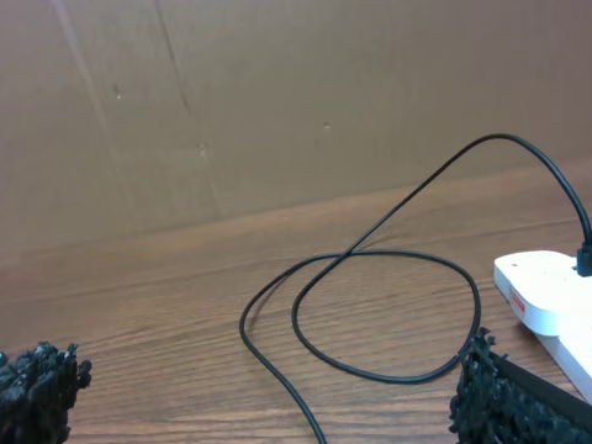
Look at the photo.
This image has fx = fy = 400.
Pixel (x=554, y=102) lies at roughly 571 mm from the camera.
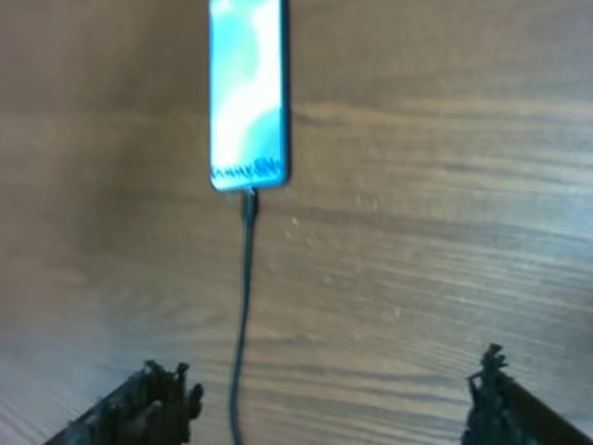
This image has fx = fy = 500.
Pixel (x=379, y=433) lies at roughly 318 mm from the camera.
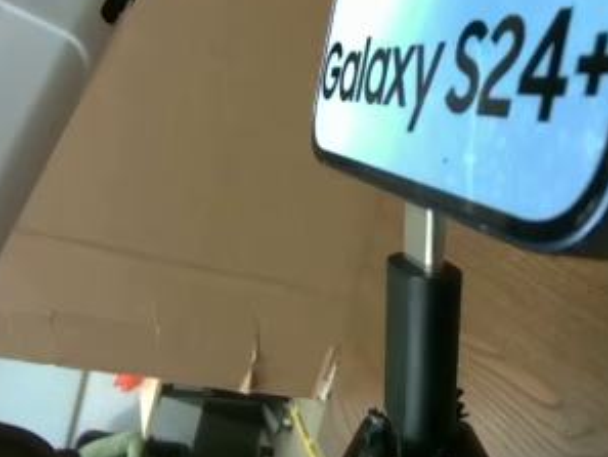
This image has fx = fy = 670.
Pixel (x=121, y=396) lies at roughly 3728 mm from the camera.
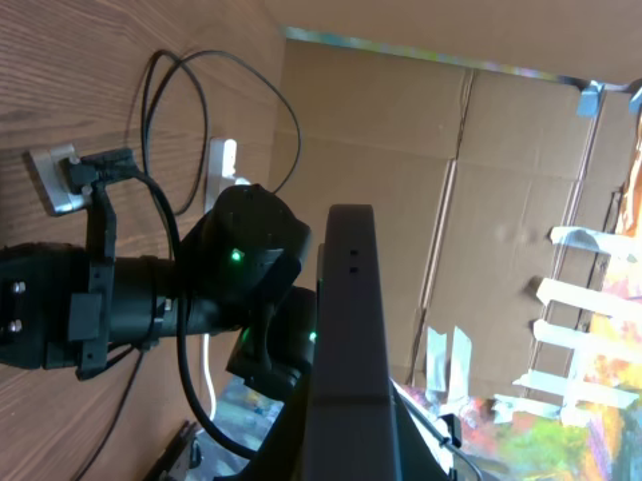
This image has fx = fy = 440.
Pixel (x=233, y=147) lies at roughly 711 mm from the camera.
